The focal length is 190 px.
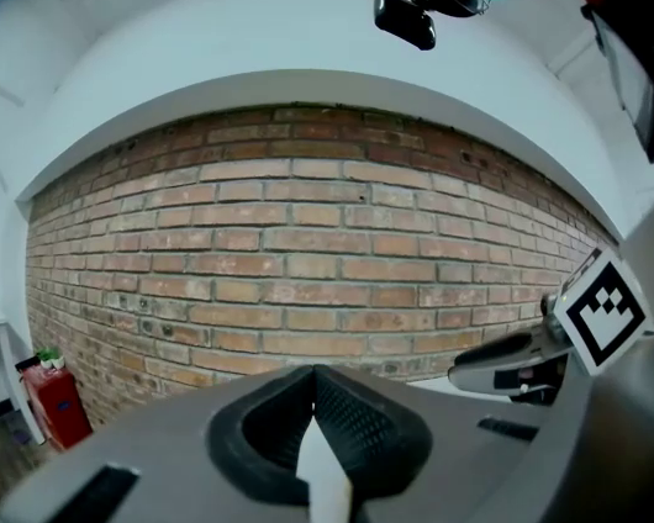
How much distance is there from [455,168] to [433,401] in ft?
1.963

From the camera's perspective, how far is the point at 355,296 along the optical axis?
398mm

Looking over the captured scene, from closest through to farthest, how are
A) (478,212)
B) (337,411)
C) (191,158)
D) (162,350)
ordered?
(337,411) < (162,350) < (191,158) < (478,212)

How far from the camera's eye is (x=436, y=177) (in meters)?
0.441

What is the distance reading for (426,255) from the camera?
1.373ft

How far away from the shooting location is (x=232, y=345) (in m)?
0.367

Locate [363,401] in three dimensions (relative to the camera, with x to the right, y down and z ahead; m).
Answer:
(0.016, 0.057, 0.064)

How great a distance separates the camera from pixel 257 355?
37.2cm

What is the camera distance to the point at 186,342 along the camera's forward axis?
0.356 meters

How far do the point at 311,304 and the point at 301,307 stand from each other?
2.3cm

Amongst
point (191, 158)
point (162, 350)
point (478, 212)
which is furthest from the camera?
point (478, 212)

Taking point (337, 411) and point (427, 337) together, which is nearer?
point (337, 411)

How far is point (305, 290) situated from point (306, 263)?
58mm

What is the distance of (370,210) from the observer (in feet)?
1.370

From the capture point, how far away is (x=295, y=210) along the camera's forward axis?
1.324 feet

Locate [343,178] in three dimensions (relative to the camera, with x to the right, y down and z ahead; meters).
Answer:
(0.040, -0.194, 0.418)

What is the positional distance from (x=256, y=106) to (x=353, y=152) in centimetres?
29.9

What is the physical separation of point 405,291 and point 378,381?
0.359 meters

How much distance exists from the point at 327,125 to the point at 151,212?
520mm

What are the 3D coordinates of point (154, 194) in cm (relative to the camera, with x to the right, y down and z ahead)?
(-46.4, -19.6, 38.0)

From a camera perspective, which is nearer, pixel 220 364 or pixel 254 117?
pixel 220 364

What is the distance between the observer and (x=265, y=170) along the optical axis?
40.6cm

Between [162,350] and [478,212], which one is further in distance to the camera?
[478,212]
